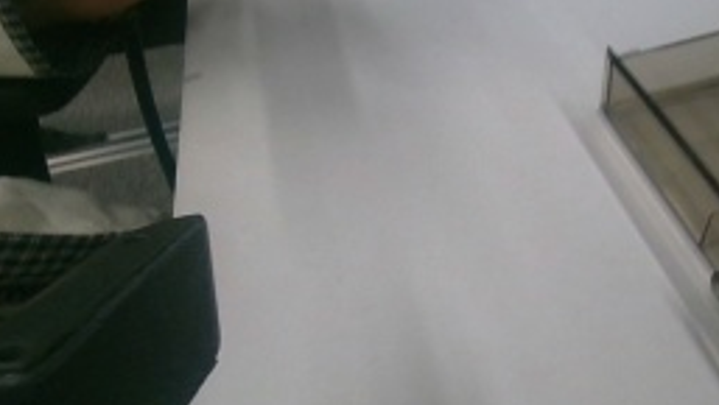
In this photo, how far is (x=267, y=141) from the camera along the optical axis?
266 mm

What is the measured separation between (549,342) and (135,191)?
4.000ft

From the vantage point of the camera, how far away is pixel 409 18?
314 millimetres

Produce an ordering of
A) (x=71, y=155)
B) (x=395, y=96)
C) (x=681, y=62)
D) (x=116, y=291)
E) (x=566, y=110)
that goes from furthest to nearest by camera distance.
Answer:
(x=71, y=155) → (x=395, y=96) → (x=566, y=110) → (x=681, y=62) → (x=116, y=291)

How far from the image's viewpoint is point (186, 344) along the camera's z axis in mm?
86

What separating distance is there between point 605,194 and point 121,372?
0.622 feet

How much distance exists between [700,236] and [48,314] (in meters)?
0.190

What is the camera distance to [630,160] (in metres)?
0.227

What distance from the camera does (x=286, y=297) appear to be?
0.212 metres

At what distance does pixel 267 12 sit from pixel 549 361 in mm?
243

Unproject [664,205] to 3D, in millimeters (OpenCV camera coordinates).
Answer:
(111, 1, 210)

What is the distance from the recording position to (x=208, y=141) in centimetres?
27.2

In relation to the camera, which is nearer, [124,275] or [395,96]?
[124,275]

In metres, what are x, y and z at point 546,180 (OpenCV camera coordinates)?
(0.072, -0.009, 0.228)

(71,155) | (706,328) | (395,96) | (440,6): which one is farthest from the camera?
(71,155)

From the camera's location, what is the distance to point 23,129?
0.357m

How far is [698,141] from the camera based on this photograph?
0.735 ft

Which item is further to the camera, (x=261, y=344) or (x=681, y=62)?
(x=681, y=62)

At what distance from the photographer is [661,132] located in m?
0.198

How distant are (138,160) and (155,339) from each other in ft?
4.435

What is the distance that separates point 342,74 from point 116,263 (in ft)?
0.733

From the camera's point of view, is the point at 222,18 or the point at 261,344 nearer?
the point at 261,344

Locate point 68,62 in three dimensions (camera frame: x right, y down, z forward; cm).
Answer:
(-14.2, -6.9, 31.7)
